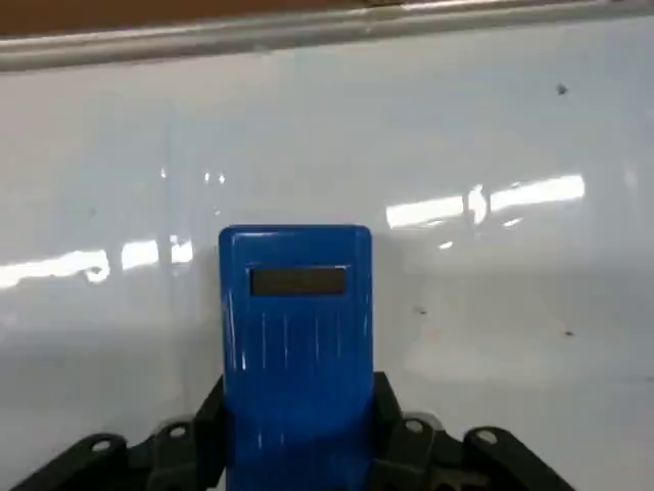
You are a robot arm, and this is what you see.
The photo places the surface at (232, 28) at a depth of 19 cm.
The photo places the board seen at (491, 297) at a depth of 19 cm.
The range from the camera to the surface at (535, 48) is 20 cm.
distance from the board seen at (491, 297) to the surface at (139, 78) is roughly 20 cm
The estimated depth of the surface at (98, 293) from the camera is 18 cm.
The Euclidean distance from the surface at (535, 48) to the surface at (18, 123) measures 26 cm.
